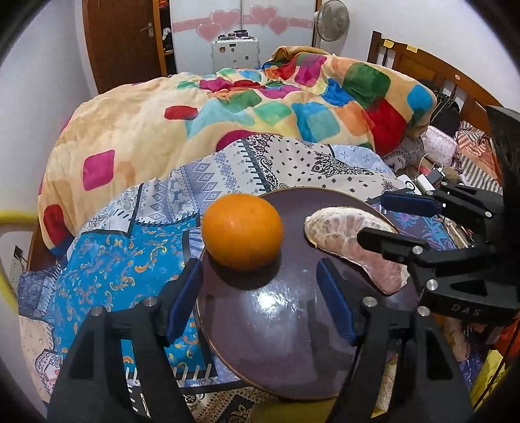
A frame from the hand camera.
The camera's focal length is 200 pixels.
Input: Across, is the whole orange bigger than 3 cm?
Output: yes
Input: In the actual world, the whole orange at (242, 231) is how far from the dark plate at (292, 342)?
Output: 9.4 cm
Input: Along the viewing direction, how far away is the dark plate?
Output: 12.7 cm
